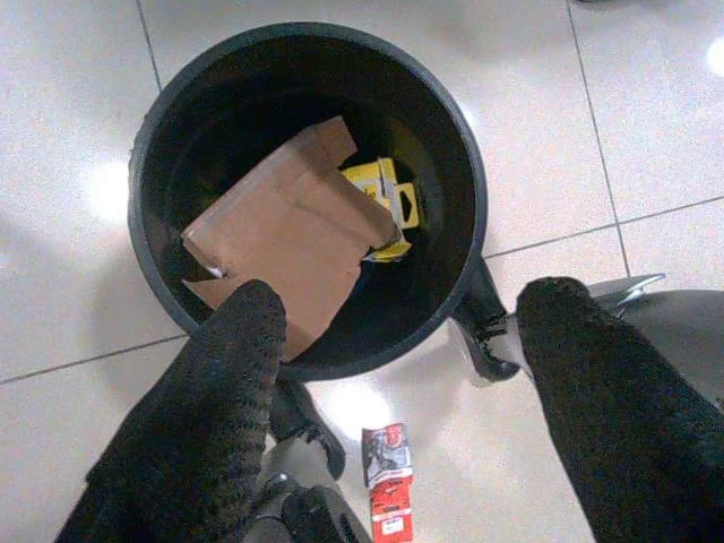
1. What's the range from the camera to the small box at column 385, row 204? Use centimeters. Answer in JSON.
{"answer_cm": 45.2}
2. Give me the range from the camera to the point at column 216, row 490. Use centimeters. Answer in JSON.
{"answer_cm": 6.2}
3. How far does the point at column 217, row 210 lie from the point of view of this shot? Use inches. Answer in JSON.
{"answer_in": 14.9}
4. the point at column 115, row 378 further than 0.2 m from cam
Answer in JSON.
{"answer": true}
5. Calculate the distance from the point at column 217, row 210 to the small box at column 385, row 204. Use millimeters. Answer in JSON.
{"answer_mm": 160}
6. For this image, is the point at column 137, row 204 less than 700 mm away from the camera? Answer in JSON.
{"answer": true}
